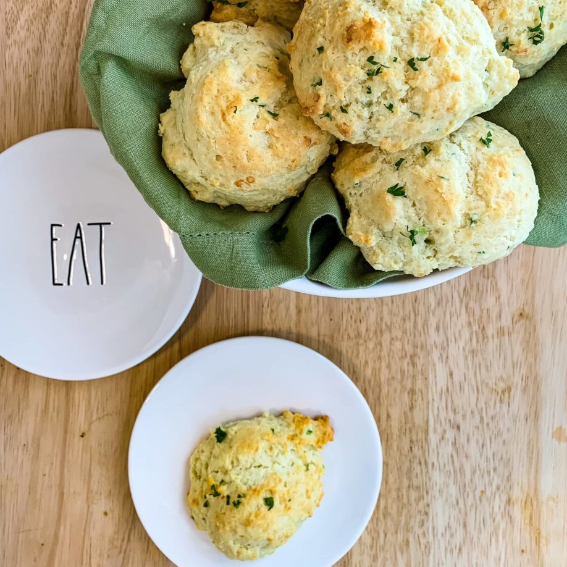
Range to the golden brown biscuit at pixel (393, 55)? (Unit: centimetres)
33.6

